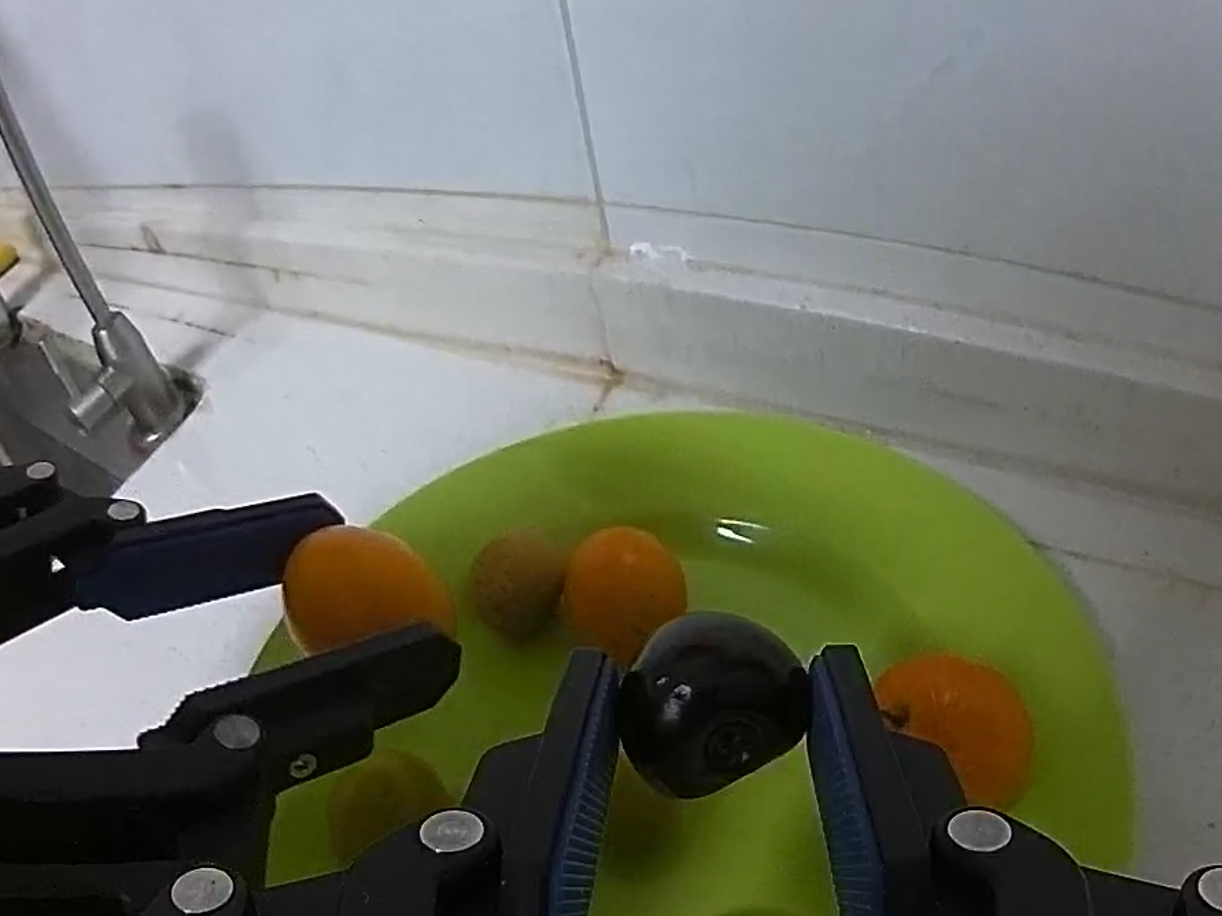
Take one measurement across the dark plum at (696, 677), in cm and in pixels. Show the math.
Physical span ≈ 2.4 cm
Endpoints: (666, 624), (751, 773)
Apparent span = √((751 - 666)² + (773 - 624)²) = 172 px
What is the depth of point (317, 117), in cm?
29.8
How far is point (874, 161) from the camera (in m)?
0.22
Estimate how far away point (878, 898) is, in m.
0.07
